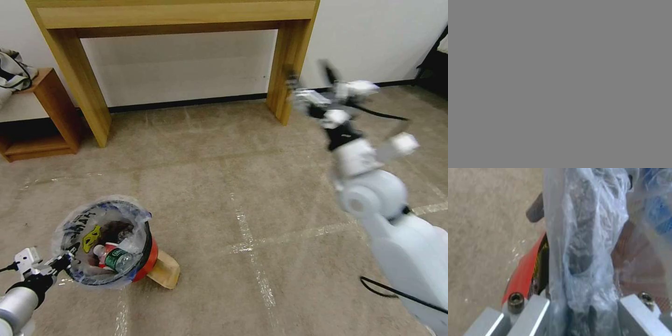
Please tell me the depth of the spot at pixel column 575, row 226 as seen from the camera. Answer in mm. Answer: approx. 93 mm
Tell me the distance from the camera to the spot at pixel column 635, row 332. Answer in mm. Answer: approx. 78 mm
How far are the spot at pixel column 531, row 227 and the spot at pixel column 455, row 304 from each other (mm)? Answer: approx. 256 mm
The spot at pixel column 573, row 212 closer than the spot at pixel column 455, row 304? Answer: yes
Which of the spot at pixel column 531, row 227 and the spot at pixel column 481, row 325 is at the greater distance from the camera? Answer: the spot at pixel column 531, row 227
Checking: how far is the spot at pixel column 603, row 309 from my camera right now (mm)? Answer: approx. 93 mm
